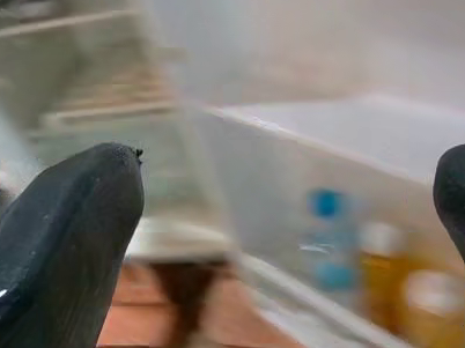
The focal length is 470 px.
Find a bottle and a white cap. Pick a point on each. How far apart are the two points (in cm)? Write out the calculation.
Bottle: pixel (327, 246), depth ≈ 49.7 cm
White cap: pixel (382, 238), depth ≈ 45.1 cm
Offset in the image plane ≈ 4.9 cm
Depth offset = 49.7 - 45.1 = 4.6 cm
Straight-line distance = √(offset in the image plane² + depth offset²) = √(4.9² + 4.6²) = 6.7 cm
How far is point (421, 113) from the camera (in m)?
0.37
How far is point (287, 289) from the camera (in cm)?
56.3
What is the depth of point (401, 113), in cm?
38.0
